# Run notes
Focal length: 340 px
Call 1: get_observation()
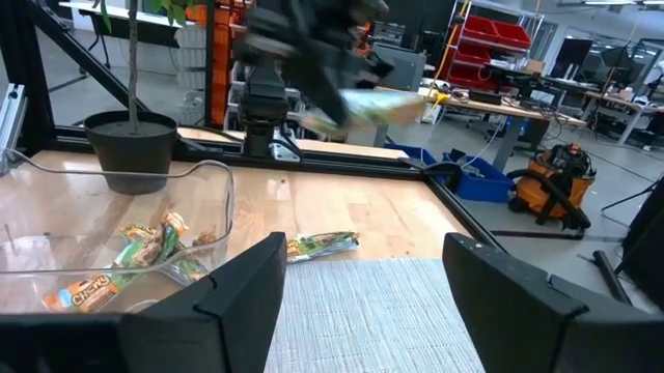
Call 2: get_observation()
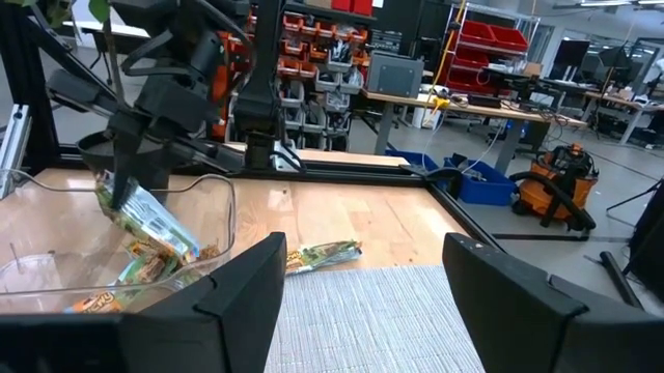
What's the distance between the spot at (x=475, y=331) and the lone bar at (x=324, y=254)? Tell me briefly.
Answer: Looks like 36.7 cm.
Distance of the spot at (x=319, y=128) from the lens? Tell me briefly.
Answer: 225.3 cm.
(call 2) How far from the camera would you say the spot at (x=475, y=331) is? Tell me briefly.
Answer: The depth is 8.7 cm.
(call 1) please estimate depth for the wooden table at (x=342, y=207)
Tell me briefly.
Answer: About 57.4 cm.
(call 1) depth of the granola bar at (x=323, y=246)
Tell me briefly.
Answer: I'd estimate 44.7 cm.
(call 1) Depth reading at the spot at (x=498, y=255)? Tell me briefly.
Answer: Roughly 8.6 cm.
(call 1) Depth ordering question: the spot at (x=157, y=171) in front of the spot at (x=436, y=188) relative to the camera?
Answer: Yep.
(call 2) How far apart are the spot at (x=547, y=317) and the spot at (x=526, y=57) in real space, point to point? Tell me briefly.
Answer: 526.9 cm
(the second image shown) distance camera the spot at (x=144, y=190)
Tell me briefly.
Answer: Looks like 33.8 cm.
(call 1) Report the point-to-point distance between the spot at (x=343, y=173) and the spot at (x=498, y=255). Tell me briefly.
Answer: Somewhere around 60.9 cm.
